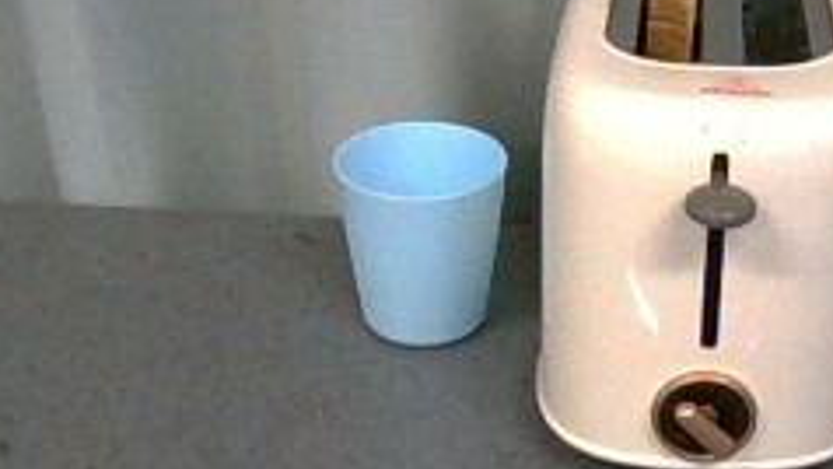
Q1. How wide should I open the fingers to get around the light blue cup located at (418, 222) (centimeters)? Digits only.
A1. 6.5

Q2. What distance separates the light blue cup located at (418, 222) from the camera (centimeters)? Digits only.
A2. 60.2

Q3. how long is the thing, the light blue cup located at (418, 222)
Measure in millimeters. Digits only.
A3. 106

